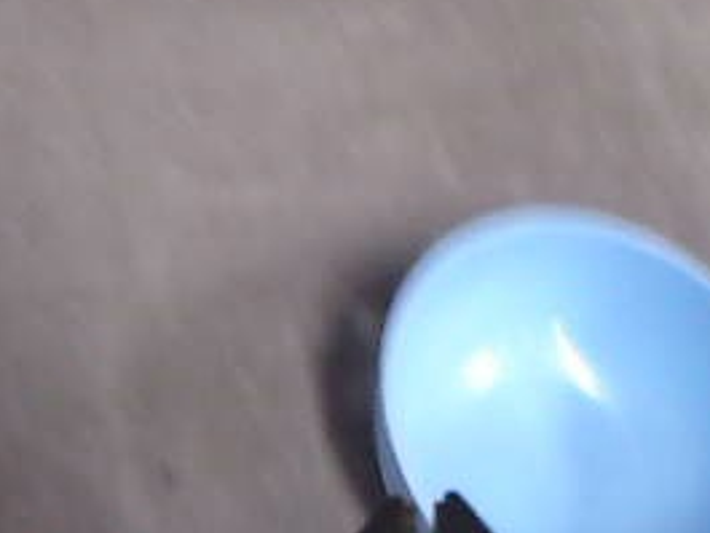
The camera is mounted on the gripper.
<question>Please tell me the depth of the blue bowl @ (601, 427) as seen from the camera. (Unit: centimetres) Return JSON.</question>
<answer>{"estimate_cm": 39.4}</answer>
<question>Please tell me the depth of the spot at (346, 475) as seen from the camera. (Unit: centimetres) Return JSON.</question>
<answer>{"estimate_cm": 37.3}</answer>
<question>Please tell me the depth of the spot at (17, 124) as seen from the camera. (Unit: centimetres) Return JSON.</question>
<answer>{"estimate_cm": 40.4}</answer>
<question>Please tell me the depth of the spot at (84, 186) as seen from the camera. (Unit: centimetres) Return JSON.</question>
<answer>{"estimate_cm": 40.0}</answer>
